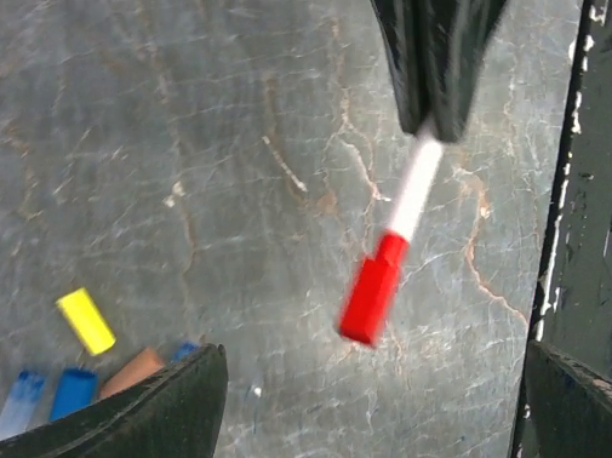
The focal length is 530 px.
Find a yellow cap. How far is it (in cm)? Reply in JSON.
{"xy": [79, 309], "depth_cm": 24.1}
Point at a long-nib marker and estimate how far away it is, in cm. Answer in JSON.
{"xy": [367, 305], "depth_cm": 14.8}
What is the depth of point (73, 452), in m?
0.077
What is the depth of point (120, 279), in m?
0.251
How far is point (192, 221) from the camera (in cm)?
25.7
